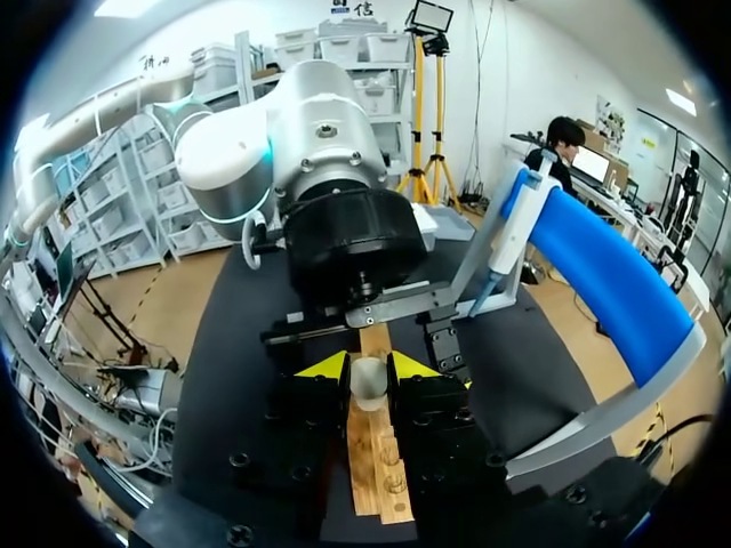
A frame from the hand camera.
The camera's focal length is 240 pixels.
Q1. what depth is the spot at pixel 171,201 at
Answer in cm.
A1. 156.5cm

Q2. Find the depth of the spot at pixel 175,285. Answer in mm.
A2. 1625mm

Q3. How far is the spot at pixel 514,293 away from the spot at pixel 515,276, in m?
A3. 0.048m

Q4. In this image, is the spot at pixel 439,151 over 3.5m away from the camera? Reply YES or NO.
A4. NO

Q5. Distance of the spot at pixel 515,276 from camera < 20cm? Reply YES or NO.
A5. NO

